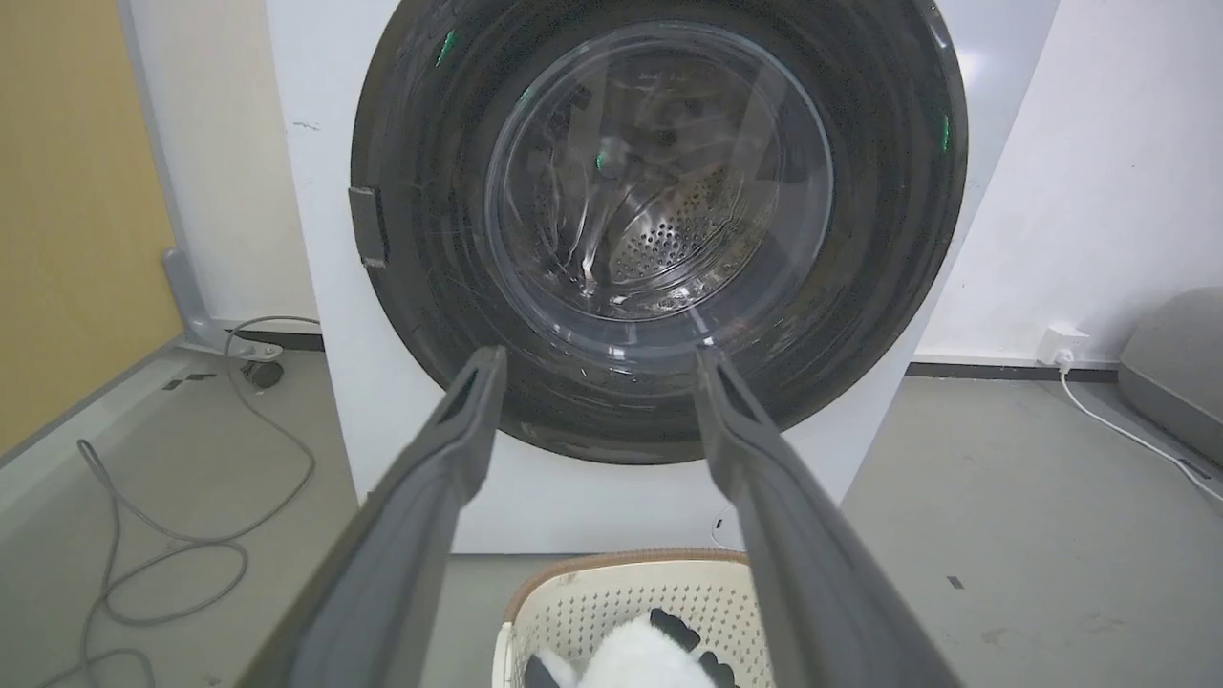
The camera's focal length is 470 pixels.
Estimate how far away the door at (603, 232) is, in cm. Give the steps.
Actual size ≈ 48.9 cm
Edge pixels: (355, 232), (953, 232)
Size in pixels = 953 − 355 = 598 px
Distance = focal length × actual size / size in pixels = 470 × 48.9 / 598 = 38.4 cm
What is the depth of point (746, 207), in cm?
46.1
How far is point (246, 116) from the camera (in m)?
0.812
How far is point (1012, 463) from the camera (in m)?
0.908
